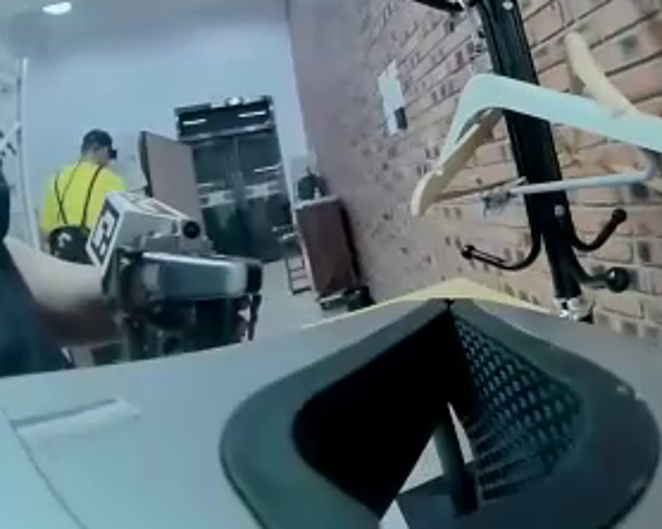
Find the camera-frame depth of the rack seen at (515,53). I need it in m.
0.31
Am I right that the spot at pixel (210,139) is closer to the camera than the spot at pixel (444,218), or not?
no
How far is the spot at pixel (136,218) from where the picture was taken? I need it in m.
0.33
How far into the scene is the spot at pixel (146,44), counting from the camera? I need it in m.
4.29
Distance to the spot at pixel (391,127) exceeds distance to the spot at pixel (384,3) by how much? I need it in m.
0.34
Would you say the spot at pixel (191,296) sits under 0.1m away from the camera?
no
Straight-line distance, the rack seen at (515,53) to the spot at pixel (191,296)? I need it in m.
0.40
